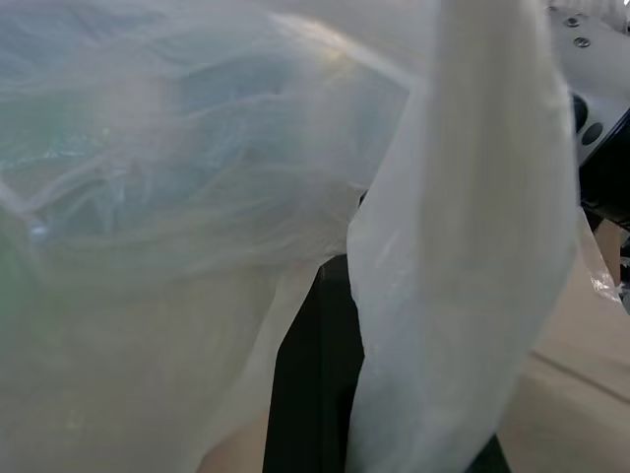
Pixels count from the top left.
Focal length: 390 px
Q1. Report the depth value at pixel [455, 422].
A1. roughly 5.5 cm

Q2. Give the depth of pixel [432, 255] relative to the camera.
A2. roughly 8.1 cm

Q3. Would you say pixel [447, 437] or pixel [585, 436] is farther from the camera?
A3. pixel [585, 436]

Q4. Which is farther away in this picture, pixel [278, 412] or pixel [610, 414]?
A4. pixel [610, 414]

